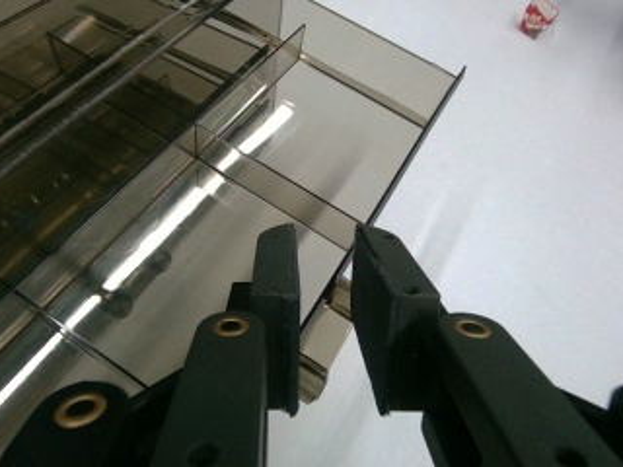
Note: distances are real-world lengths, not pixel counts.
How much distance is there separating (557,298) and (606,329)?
2.7cm

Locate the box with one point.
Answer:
(117,195)

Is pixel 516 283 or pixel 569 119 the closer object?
pixel 516 283

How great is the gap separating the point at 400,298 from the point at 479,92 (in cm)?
28.3

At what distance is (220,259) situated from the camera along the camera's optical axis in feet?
0.70

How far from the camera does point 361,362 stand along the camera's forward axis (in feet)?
0.65

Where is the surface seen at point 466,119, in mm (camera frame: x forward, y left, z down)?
(295, -106, -78)

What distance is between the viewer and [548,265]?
0.793ft

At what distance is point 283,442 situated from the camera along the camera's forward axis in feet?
0.57

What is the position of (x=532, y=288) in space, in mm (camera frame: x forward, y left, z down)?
(232, -118, 30)

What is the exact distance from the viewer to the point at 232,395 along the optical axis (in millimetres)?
56

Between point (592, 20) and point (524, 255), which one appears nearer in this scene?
point (524, 255)

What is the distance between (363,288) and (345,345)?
11.6 centimetres

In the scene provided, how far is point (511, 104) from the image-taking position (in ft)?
1.02

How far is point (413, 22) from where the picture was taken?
34.6cm

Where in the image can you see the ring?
(540, 18)

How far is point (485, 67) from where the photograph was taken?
32.9 cm

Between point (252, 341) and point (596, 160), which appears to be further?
point (596, 160)

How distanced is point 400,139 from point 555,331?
14.2 cm
